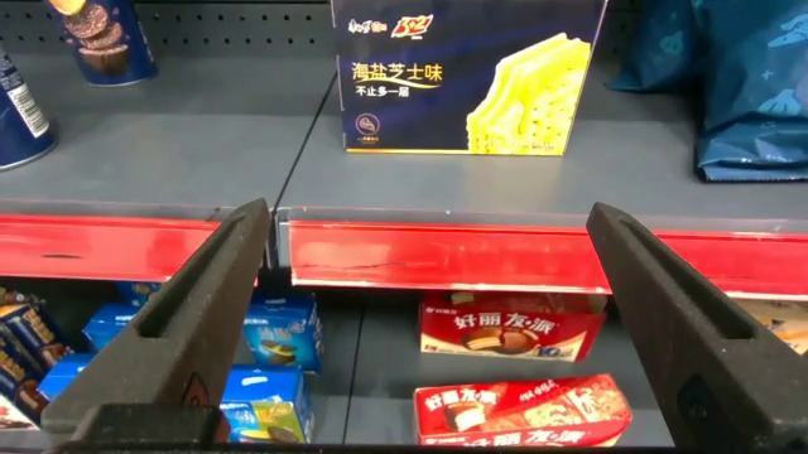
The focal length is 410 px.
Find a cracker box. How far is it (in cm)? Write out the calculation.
Position in the image: (559, 411)
Endpoints: (415, 410), (629, 410)
Apparent size = 629 - 415 = 214 px
Physical size ≈ 24.7 cm
Distance = focal length × physical size / apparent size = 410 × 24.7 / 214 = 47.3 cm
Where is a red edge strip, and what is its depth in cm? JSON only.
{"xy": [54, 246], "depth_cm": 26.6}
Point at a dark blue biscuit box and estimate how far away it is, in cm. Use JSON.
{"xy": [265, 405], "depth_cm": 45.7}
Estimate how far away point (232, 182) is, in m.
0.283
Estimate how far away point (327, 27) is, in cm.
46.5
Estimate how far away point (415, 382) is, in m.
0.614
